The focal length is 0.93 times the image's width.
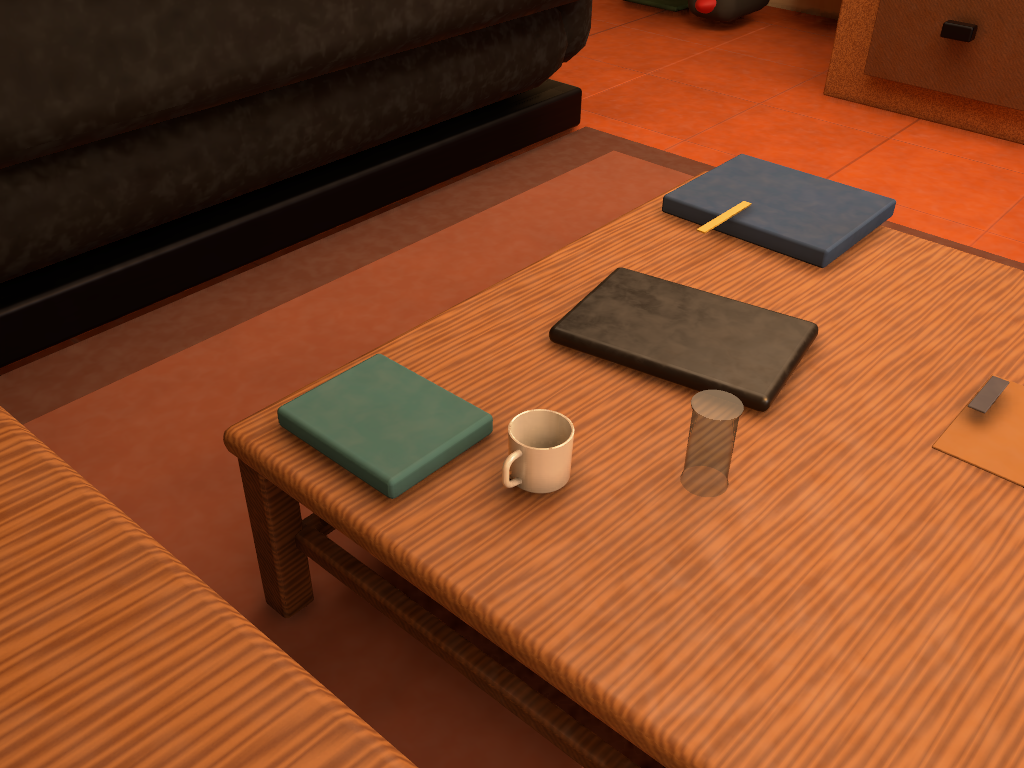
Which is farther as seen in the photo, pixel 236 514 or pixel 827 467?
pixel 236 514

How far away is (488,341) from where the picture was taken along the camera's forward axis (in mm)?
1811

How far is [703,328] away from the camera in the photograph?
179.3 centimetres

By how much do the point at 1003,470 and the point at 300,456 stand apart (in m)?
1.112

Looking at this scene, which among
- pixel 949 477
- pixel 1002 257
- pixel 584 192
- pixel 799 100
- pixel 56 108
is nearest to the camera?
pixel 949 477

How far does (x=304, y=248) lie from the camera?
3.020m

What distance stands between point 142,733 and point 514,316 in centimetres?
126.4

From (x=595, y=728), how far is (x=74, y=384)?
158.0 centimetres

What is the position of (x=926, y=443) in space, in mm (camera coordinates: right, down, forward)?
(680, 98, 1577)

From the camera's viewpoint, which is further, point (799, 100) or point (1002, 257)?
point (799, 100)

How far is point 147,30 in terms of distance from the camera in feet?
7.277

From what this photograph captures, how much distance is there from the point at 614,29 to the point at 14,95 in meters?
3.762

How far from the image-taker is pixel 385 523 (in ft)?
4.616

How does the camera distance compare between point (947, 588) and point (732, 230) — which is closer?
point (947, 588)

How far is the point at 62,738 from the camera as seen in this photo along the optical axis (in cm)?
71.4

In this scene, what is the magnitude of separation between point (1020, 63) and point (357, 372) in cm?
326.3

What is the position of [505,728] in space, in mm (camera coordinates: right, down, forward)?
(-11, 576, 1607)

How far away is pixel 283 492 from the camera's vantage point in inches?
64.77

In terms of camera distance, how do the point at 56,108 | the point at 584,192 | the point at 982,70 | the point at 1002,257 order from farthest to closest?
the point at 982,70, the point at 584,192, the point at 1002,257, the point at 56,108

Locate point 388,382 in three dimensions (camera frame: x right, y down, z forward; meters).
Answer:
(-0.209, -0.003, 1.629)

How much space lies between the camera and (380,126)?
3.129 m

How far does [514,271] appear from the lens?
2.899 metres

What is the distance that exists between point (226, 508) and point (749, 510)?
1.132m
